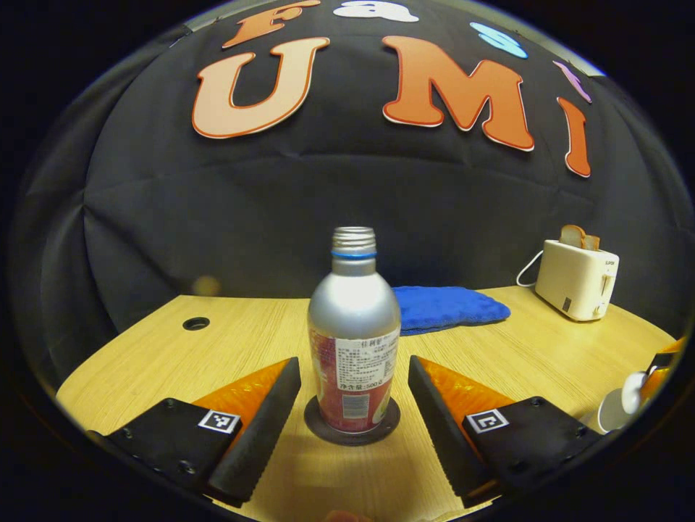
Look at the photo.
> Tell me which of the point at (x=401, y=143) and the wooden table located at (x=234, y=341) sits nearer to the lens.
wooden table located at (x=234, y=341)
> Taking depth into account, what's the distance between the point at (x=316, y=110) and the wooden table located at (x=234, y=341) in m?
0.415
> depth of the point at (x=316, y=110)
In m, please.
0.298
